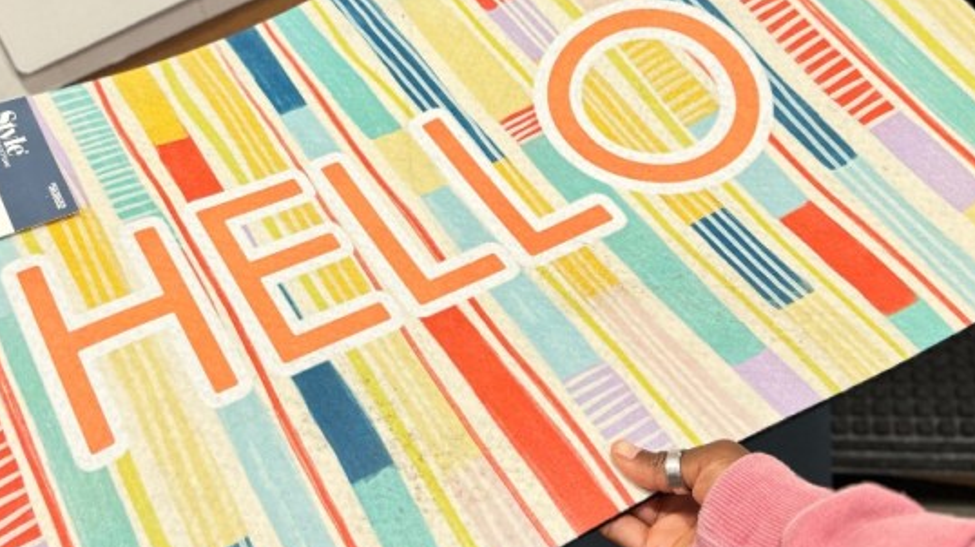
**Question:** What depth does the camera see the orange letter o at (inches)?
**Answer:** 41.9

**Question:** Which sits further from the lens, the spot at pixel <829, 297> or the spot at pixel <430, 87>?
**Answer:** spot at pixel <430, 87>

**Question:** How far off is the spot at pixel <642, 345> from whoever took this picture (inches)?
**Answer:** 38.7

